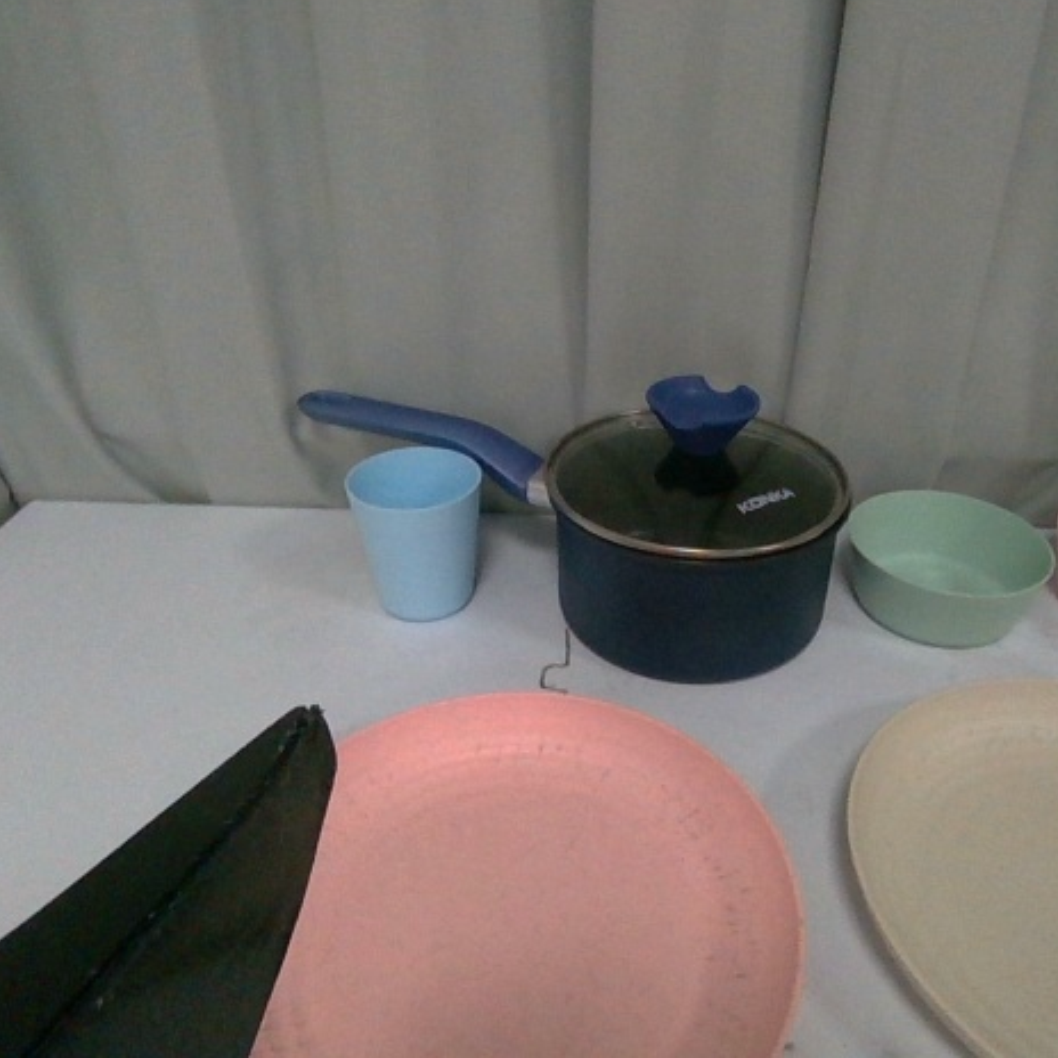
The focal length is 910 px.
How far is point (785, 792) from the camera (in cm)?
43.6
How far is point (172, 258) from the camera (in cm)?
52.5
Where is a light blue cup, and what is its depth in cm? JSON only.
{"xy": [432, 539], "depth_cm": 50.8}
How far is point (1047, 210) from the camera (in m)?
0.519
